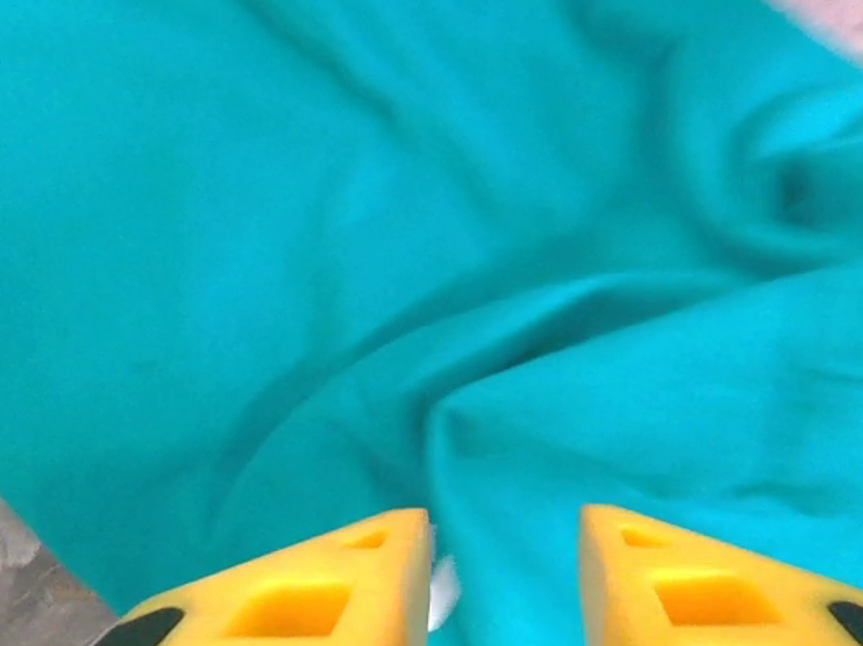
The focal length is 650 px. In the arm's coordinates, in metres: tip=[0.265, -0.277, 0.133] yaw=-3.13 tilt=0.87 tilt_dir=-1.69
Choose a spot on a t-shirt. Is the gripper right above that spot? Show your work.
T-shirt: at (371, 153)
Spot straight below the gripper: (449, 563)
Gap right in the picture: about -0.032 m
Gap up in the picture: about 0.140 m
Picture right, in the arm's axes = (cos(yaw), sin(yaw)) = (cos(-3.13), sin(-3.13)) = (-1.000, -0.012)
Picture up, in the arm's axes = (-sin(yaw), cos(yaw)) = (0.012, -1.000)
Move = gap right * picture right + gap up * picture up = -0.032 * (-1.000, -0.012) + 0.140 * (0.012, -1.000) = (0.034, -0.140) m
New position = tip + move = (0.265, -0.277) + (0.034, -0.140) = (0.299, -0.417) m
Length of the move = sqrt(0.034^2 + (-0.140)^2) = 0.144 m
Lined up (within 0.02 m)? 0.144 >= 0.02, so no
